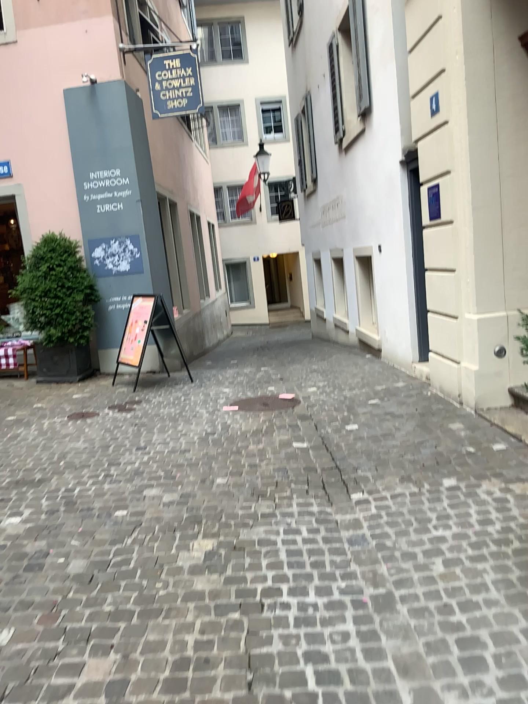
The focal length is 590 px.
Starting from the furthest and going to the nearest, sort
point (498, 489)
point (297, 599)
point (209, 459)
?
point (209, 459) → point (498, 489) → point (297, 599)

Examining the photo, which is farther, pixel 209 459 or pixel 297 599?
pixel 209 459

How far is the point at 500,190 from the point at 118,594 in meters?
3.68

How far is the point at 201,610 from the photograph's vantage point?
2447mm

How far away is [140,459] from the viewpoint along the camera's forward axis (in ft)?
14.1

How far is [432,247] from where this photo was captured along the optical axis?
4973 millimetres

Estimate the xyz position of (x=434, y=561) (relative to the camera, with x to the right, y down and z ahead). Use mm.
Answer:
(789, 995, 2691)

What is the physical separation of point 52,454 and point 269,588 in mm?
2537

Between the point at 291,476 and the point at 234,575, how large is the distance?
120 cm

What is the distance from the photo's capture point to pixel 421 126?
4.80m

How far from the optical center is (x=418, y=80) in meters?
4.76

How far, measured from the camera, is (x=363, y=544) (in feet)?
9.56

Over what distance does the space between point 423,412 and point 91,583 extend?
9.95 ft

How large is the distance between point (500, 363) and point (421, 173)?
171 cm

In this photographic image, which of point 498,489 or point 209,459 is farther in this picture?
point 209,459

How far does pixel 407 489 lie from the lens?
11.3ft

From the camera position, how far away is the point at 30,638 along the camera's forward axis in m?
2.34

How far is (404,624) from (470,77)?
367cm

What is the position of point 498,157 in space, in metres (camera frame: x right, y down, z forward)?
(1.71, -1.36, 4.26)

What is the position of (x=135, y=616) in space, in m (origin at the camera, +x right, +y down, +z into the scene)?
(-0.53, 1.13, 2.43)

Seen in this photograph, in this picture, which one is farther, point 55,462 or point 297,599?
point 55,462

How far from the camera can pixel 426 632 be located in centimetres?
224

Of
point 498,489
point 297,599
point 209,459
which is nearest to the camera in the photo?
point 297,599
